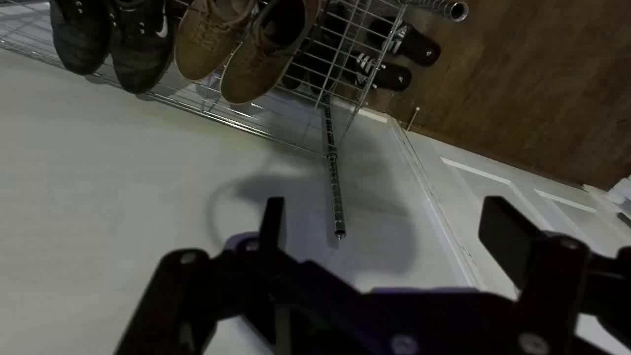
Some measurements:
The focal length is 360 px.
the wall @ (123, 187) ↔ the surface at (27, 200) distance (inches): 4.7
the surface at (27, 79) distance from viewpoint (inches): 28.7
nearer item, the surface at (27, 200) vs the wall @ (123, 187): surface at (27, 200)
the surface at (169, 50) depth from viewpoint (inches): 27.8
the surface at (418, 338) distance from lens (inches): 2.8
dist the surface at (591, 334) to the surface at (164, 135) (inches): 37.7
the surface at (127, 103) to the surface at (169, 50) dist (inches): 6.9
measured depth of the surface at (164, 135) (inches): 29.1
